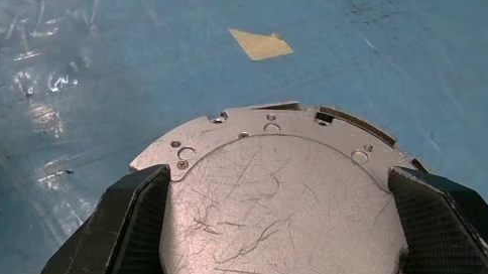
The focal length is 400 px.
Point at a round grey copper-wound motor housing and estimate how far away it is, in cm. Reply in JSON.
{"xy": [283, 246], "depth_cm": 8.7}
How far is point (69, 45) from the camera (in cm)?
20.6
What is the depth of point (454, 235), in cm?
7.4
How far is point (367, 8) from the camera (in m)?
0.245
